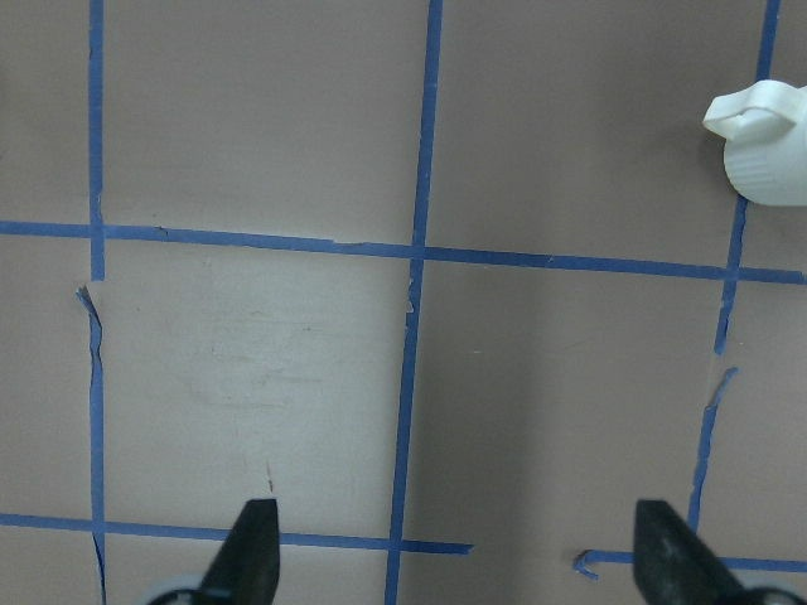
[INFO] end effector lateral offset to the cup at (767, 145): Right: 0.225 m.
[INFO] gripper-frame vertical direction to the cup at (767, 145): Up.
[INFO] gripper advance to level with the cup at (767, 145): 0.237 m.
